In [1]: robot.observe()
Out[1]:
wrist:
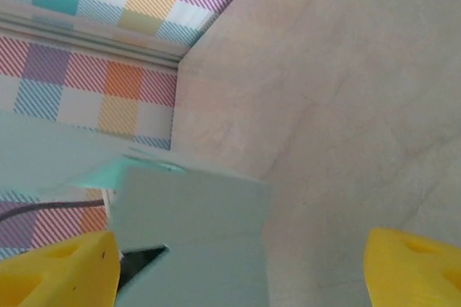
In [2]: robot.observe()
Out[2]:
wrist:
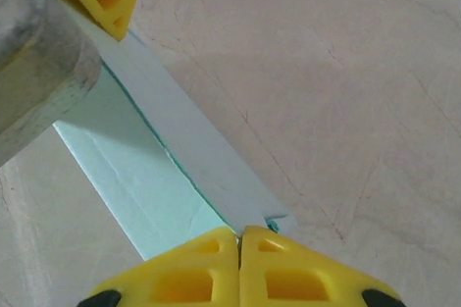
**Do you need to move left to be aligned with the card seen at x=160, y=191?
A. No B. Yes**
B.

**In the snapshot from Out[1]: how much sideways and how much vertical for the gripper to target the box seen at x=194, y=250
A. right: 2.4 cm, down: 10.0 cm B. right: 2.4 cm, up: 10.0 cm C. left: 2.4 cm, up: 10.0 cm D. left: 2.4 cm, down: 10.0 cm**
D.

